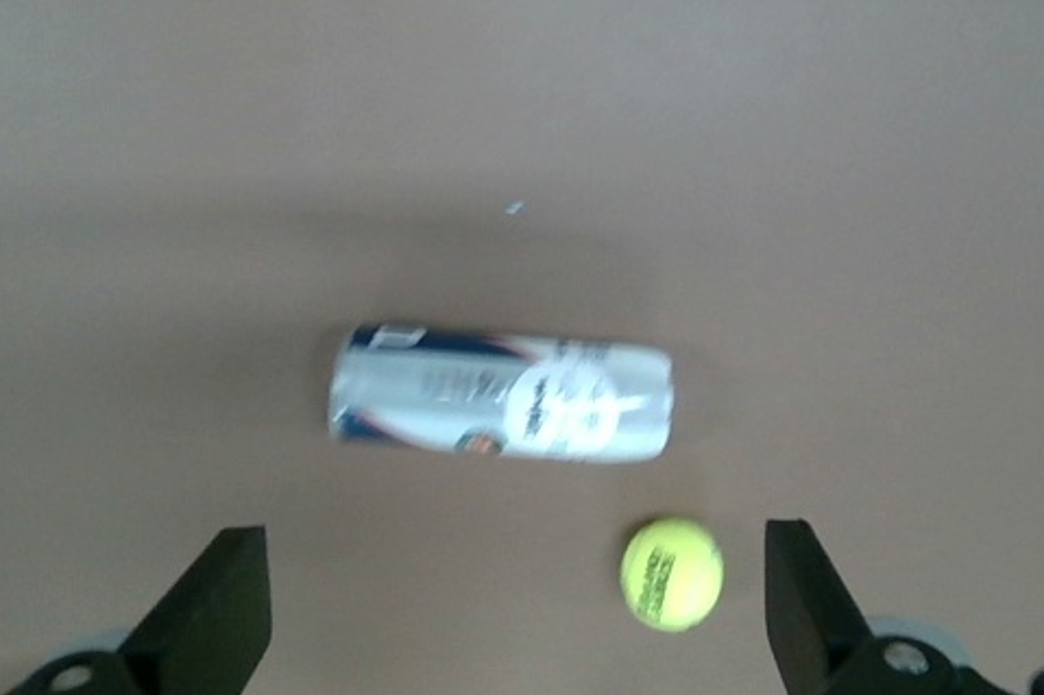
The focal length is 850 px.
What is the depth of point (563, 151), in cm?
57.1
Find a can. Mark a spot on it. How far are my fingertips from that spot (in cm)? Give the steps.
Where the fingertips would meet: at (518, 534), depth ≈ 16.4 cm
Can: at (410, 386), depth ≈ 52.0 cm
Ahead = object depth − fingertip depth = 52.0 − 16.4 = 35.6 cm
Right of the fingertips ≈ -9.0 cm
Down from the fingertips ≈ 3.8 cm
Total distance = √(ahead² + right² + down²) = √(35.6² + (-9.0)² + 3.8²) = 36.9 cm
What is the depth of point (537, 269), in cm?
58.4
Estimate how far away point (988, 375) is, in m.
0.608
